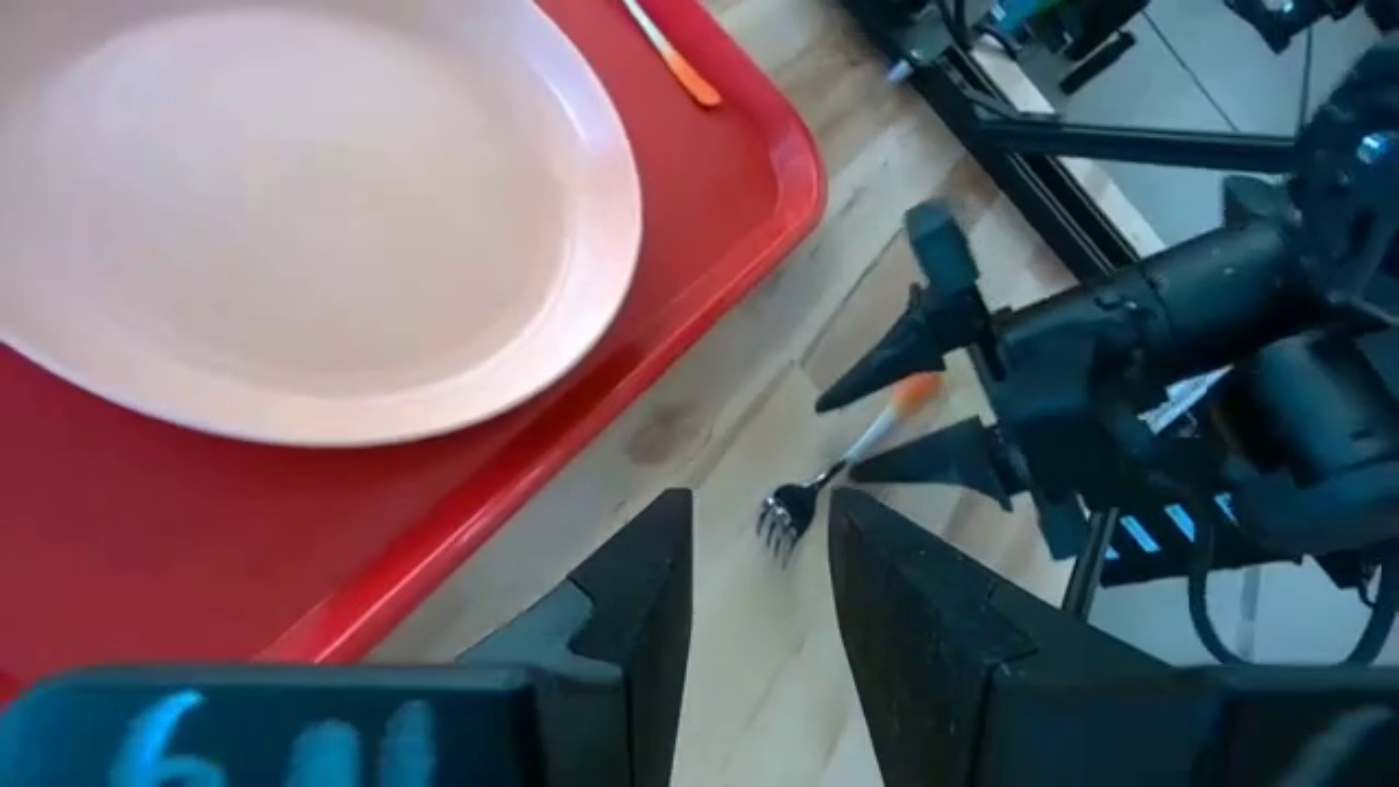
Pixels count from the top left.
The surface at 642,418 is 0 millimeters above the tabletop.
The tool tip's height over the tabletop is 193 millimeters.
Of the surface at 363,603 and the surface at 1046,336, the surface at 363,603 is lower.
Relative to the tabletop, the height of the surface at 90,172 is 16 millimeters.
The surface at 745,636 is 0 millimeters above the tabletop.
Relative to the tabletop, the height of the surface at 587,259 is 23 millimeters.
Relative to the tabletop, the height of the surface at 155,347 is 16 millimeters.
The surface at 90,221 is 16 millimeters above the tabletop.
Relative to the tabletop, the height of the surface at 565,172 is 16 millimeters.
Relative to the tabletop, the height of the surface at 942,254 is 109 millimeters.
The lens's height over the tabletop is 283 millimeters.
